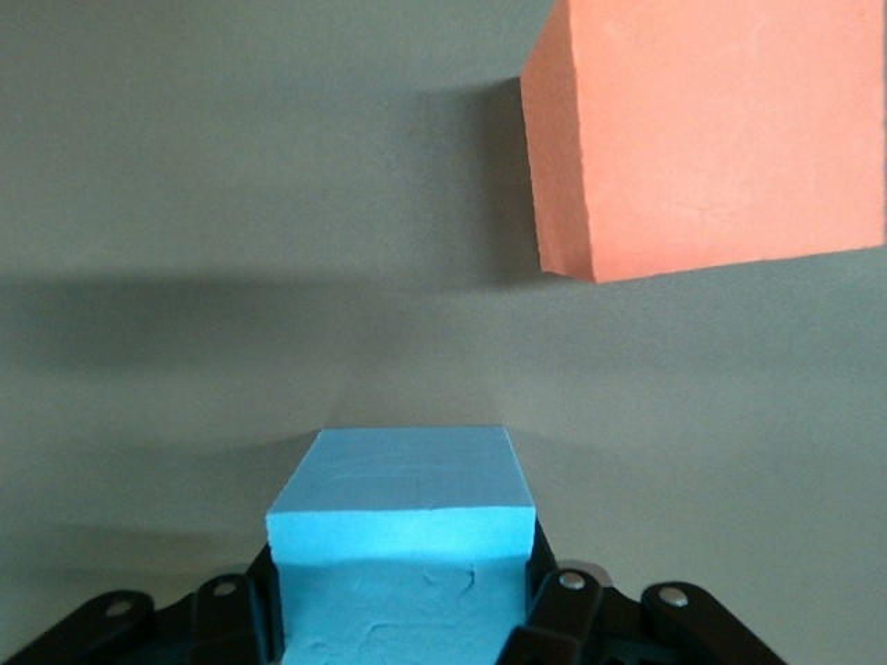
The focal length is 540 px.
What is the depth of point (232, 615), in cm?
10.2
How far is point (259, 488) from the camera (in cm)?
18.0
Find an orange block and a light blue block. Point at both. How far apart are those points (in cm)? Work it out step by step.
Orange block: pixel (707, 132), depth ≈ 10.7 cm
Light blue block: pixel (402, 529), depth ≈ 12.0 cm
Offset in the image plane ≈ 10.5 cm
Depth offset = 12.0 − 10.7 = 1.3 cm
Distance = √(offset in the image plane² + depth offset²) = √(10.5² + 1.3²) = 10.6 cm
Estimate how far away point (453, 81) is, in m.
0.159
